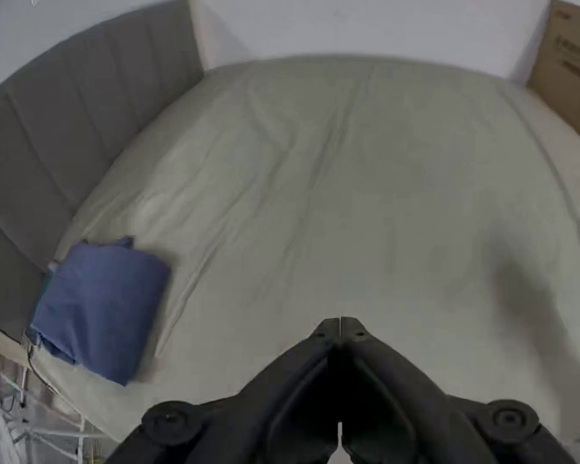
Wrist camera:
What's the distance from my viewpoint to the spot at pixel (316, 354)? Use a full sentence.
Along the camera's viewing axis, the spot at pixel (316, 354) is 82 mm out.

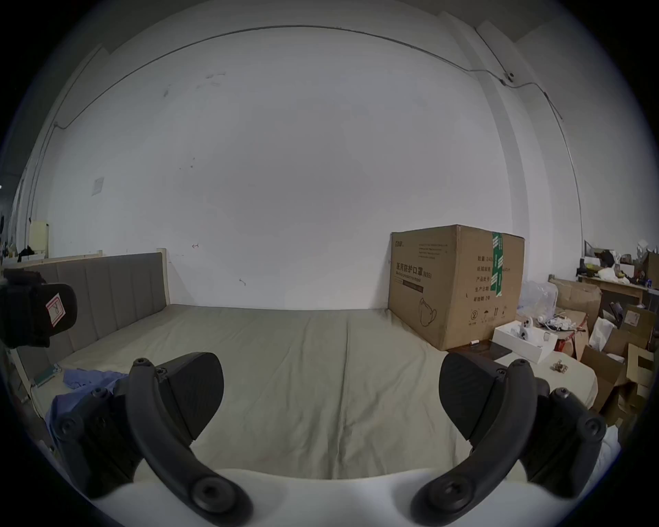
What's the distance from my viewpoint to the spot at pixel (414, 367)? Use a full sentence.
Along the camera's viewing axis, the spot at pixel (414, 367) is 548 mm out.

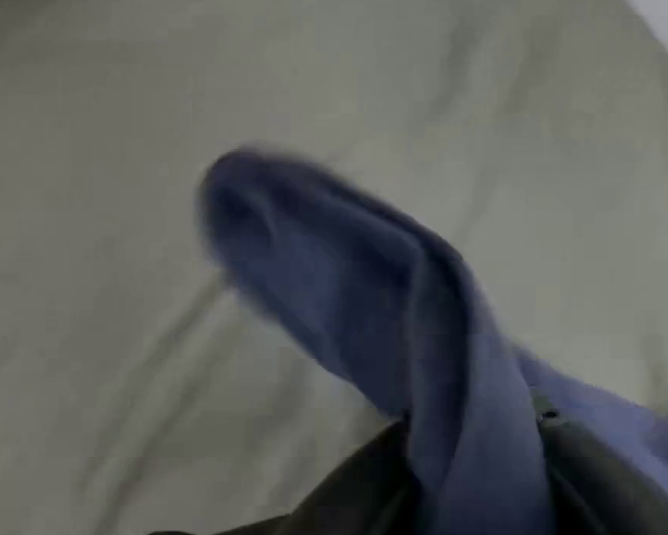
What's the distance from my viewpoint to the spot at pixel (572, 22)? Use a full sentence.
Along the camera's viewing axis, the spot at pixel (572, 22) is 519 mm out.

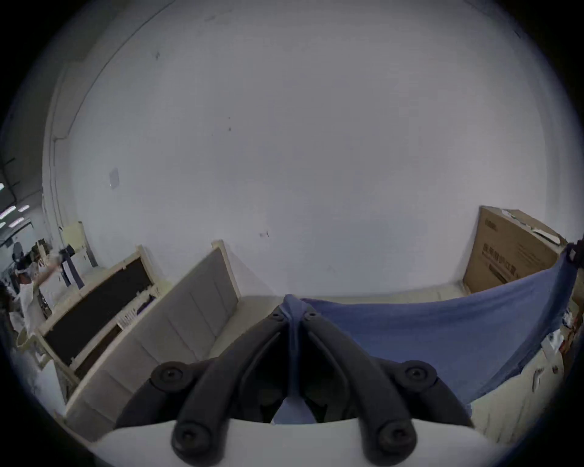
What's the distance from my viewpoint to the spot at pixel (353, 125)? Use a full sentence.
Along the camera's viewing axis, the spot at pixel (353, 125) is 604 mm out.

